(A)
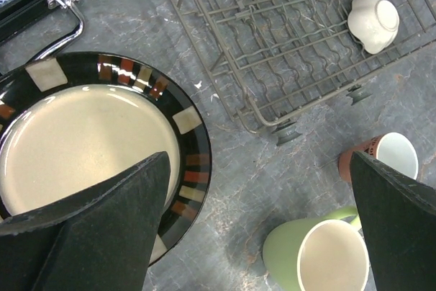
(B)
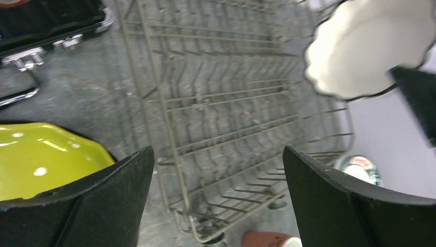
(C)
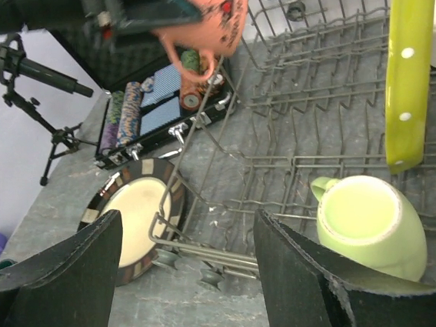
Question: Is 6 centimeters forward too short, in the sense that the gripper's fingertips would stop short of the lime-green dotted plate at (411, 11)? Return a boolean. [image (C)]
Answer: True

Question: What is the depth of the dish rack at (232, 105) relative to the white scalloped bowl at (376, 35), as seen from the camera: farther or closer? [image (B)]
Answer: Farther

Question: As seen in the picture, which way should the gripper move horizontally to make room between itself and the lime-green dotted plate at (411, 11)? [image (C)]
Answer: Left

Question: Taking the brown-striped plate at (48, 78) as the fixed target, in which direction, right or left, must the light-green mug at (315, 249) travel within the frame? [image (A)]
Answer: Left

